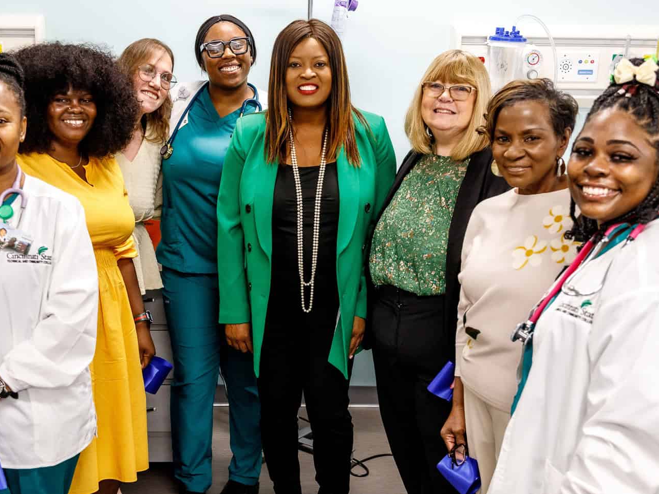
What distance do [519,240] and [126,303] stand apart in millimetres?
1106

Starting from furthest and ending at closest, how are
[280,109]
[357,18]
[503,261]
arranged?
[357,18] → [280,109] → [503,261]

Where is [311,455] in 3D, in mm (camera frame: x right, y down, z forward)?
(-74, 850, 2745)

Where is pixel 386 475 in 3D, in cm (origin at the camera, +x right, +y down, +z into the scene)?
(22, 87, 258)

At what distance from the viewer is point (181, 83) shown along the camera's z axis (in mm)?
2430

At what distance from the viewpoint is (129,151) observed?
2.18m

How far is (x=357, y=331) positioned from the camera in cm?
207

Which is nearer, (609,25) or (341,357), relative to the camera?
(341,357)

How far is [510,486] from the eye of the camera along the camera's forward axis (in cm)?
125

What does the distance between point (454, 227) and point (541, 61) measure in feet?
4.69

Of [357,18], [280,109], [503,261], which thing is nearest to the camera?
[503,261]

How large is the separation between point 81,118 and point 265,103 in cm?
72

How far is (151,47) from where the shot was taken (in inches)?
86.5

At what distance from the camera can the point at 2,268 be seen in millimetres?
1425

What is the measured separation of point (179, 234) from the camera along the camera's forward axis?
222 cm

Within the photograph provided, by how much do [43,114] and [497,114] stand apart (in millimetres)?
1146

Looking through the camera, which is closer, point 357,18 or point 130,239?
point 130,239

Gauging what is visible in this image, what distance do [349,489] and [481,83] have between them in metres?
1.40

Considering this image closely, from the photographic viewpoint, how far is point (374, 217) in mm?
2041

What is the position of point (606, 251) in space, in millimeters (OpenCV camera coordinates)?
(466, 8, 1142)

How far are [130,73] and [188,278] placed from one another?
0.70 meters

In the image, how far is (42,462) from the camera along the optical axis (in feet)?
4.93

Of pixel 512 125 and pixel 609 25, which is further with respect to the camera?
pixel 609 25
